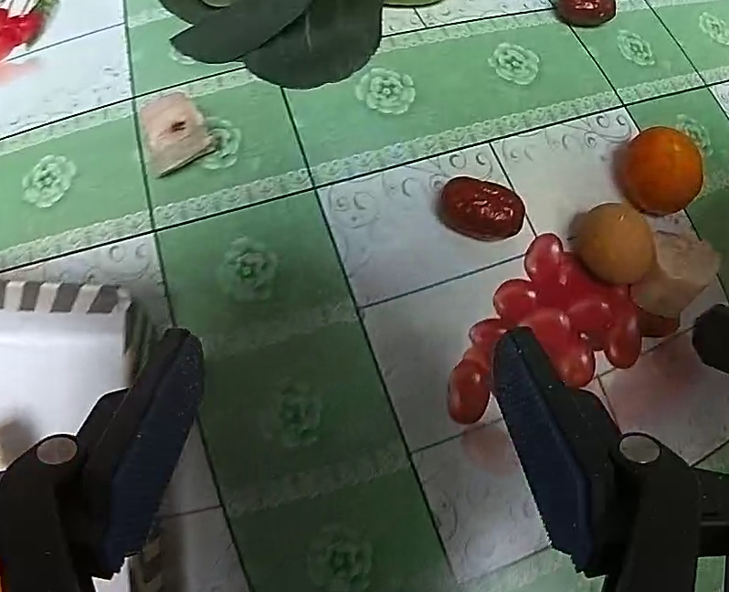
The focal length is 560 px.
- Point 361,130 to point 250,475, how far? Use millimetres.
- approximately 127 millimetres
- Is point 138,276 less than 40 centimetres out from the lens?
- yes
